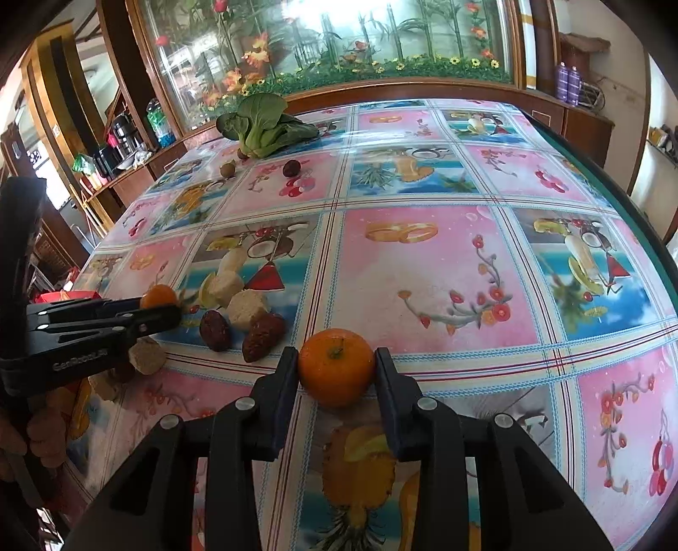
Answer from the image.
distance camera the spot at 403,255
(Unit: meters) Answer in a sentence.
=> In camera coordinates, the spot at 403,255 has a depth of 0.170 meters.
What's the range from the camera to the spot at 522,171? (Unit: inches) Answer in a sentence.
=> The spot at 522,171 appears at a camera distance of 8.5 inches.
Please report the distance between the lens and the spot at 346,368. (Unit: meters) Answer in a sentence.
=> The estimated depth of the spot at 346,368 from the camera is 0.101 meters.
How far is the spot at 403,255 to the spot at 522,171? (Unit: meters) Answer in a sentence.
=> The segment joining the spot at 403,255 and the spot at 522,171 has a length of 0.204 meters.
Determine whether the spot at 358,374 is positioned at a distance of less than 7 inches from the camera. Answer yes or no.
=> yes
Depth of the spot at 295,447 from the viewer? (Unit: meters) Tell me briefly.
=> The spot at 295,447 sits 0.107 meters from the camera.
